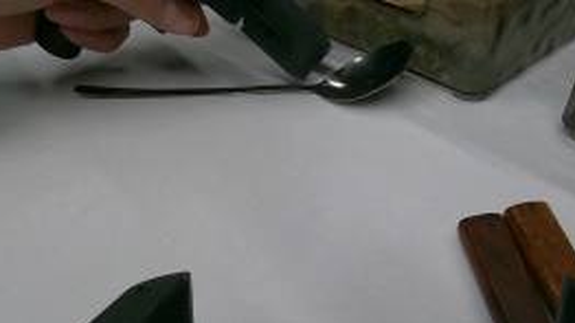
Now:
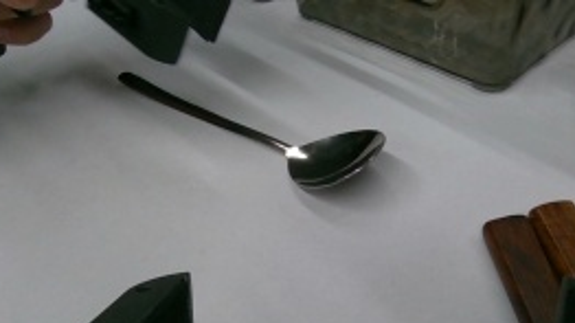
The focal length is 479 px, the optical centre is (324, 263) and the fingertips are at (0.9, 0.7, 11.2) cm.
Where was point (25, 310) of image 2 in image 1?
out of view
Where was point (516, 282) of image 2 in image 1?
[490, 276]
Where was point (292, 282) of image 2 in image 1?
[266, 272]
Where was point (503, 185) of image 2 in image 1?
[479, 186]
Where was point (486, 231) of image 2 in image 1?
[461, 228]
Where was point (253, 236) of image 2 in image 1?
[228, 225]
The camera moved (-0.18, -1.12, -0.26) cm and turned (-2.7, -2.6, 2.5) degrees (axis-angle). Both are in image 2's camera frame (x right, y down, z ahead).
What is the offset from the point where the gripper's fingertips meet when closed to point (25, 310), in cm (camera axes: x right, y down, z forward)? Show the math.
Match in image 1: out of view, so can't triangulate
Estimated depth ~ 18.3 cm
Right of the camera = (x - centre x) * depth / focal length = (25 - 324) * 18.3 / 479 = -11.4 cm
Down from the camera = (y - centre y) * depth / focal length = (310 - 263) * 18.3 / 479 = 1.8 cm
From the fingertips = (right, down, depth) - fingertips = (-11.4, 1.8, 18.3) - (0.9, 0.7, 11.2) = (-12.3, 1.1, 7.1) cm
If I closed now, would that point be between the fingertips? no
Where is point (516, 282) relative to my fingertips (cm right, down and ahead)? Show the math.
Match in image 1: (490, 276)
Lens distortion: small
Corrected for the turn = (490, 276) rotated by (2.7, 2.6, -2.5) degrees = (515, 246)
Parallax in y = 246 - 282 = -36 px
Pixels from centre = 246 - 263 = -17 px
Depth = (focal length * move down - pixels from centre * move ahead) / parallax = (479 * (-1.12) - (-17) * (-0.26)) / (-36) = (-536.48 - 4.42) / (-36) = -540.9 / (-36) = 15.0 cm
Right of the camera = (x - centre x) * depth / focal length = (516 - 324) * 15.0 / 479 = 6.0 cm
Down from the camera = (y - centre y) * depth / focal length = (282 - 263) * 15.0 / 479 = 0.6 cm
From the fingertips = (right, down, depth) - fingertips = (6.0, 0.6, 15.0) - (0.9, 0.7, 11.2) = (5.1, -0.1, 3.8) cm
If I closed now, would that point be between the fingertips? no
